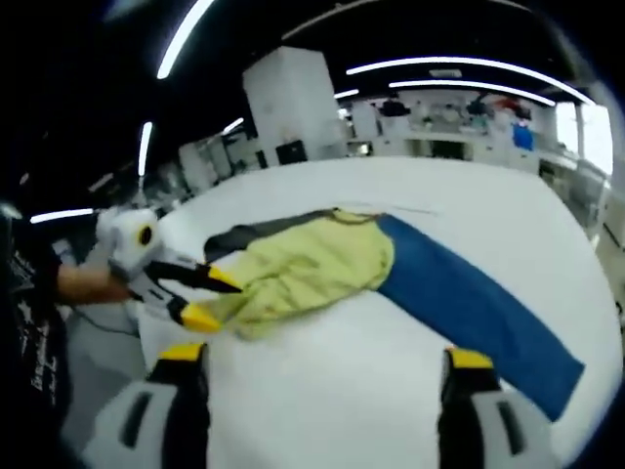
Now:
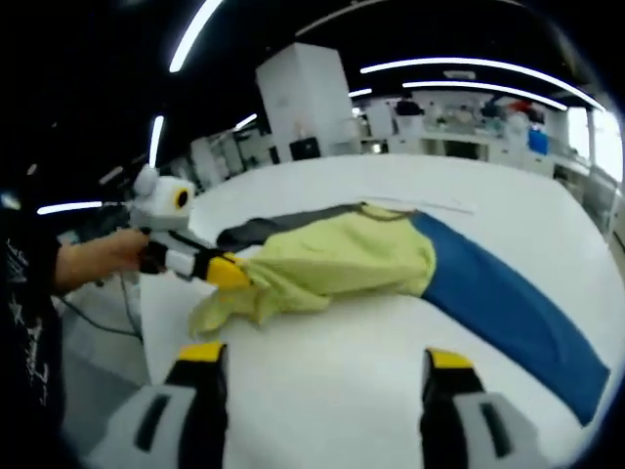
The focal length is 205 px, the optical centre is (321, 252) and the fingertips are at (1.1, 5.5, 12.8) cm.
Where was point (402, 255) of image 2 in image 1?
[366, 257]
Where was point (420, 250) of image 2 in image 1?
[382, 252]
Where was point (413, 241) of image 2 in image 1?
[377, 244]
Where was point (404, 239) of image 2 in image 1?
[369, 242]
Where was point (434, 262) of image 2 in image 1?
[392, 262]
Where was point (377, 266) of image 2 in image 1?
[344, 268]
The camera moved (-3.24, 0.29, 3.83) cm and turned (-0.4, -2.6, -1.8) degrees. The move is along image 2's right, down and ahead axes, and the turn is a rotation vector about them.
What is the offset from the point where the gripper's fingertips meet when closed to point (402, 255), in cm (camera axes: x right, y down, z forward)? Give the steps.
In image 1: (366, 257)
Lens distortion: too large to triangulate
Estimated depth ≈ 25.5 cm
Right of the camera ≈ 10.7 cm
Down from the camera ≈ 0.3 cm
From the fingertips = (right, down, depth) - fingertips = (10.7, 0.3, 25.5) - (1.1, 5.5, 12.8) = (9.6, -5.2, 12.7) cm
If I closed now, would that point be between the fingertips? no
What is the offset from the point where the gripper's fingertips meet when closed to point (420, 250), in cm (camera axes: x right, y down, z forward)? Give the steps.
In image 1: (382, 252)
Lens distortion: too large to triangulate
Estimated depth ≈ 25.4 cm
Right of the camera ≈ 13.3 cm
Down from the camera ≈ -0.3 cm
From the fingertips = (right, down, depth) - fingertips = (13.3, -0.3, 25.4) - (1.1, 5.5, 12.8) = (12.2, -5.8, 12.6) cm
If I closed now, would that point be between the fingertips? no
